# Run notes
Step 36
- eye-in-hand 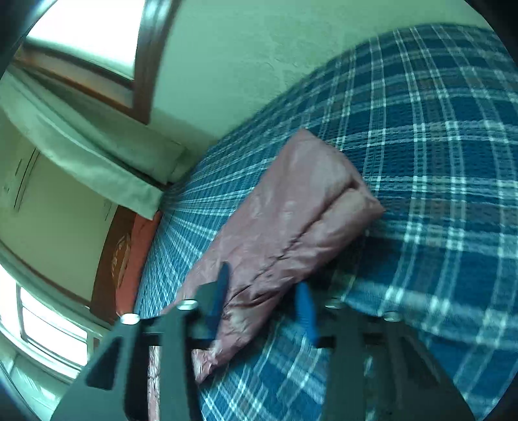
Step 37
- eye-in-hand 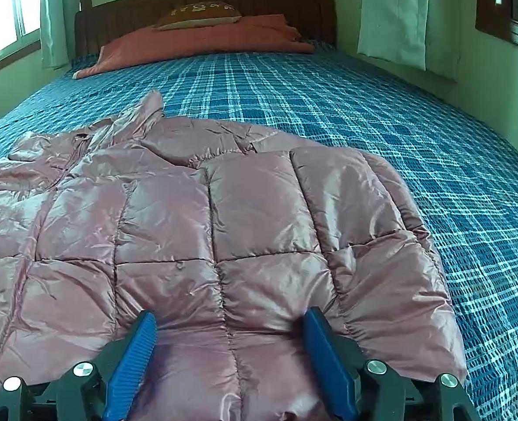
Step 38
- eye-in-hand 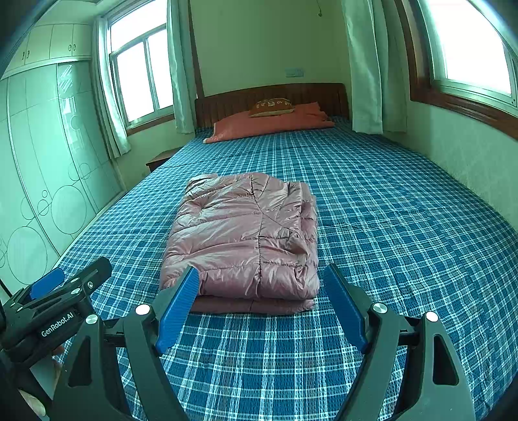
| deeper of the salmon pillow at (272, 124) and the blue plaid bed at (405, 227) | The salmon pillow. |
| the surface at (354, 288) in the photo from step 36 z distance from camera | 116 mm. |
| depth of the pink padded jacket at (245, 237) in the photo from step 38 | 365 mm. |
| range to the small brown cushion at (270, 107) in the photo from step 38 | 1453 mm. |
